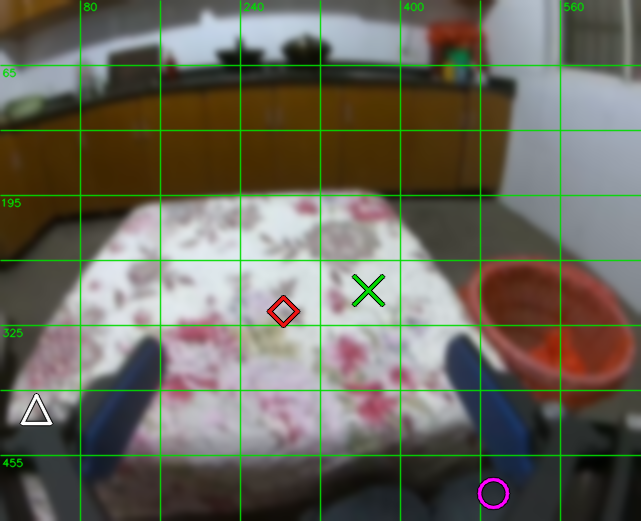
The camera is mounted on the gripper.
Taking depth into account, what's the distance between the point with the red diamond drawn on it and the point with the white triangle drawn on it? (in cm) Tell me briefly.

The distance is about 31.6 centimeters.

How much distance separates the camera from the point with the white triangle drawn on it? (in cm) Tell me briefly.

I'd say 23.4 centimeters.

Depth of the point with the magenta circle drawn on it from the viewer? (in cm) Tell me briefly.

That's 24.2 centimeters.

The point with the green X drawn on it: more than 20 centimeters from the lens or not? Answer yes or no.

Yes

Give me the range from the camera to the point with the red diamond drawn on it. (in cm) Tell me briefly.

Maybe 40.7 centimeters.

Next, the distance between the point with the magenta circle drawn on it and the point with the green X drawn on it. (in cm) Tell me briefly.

Roughly 29.8 centimeters.

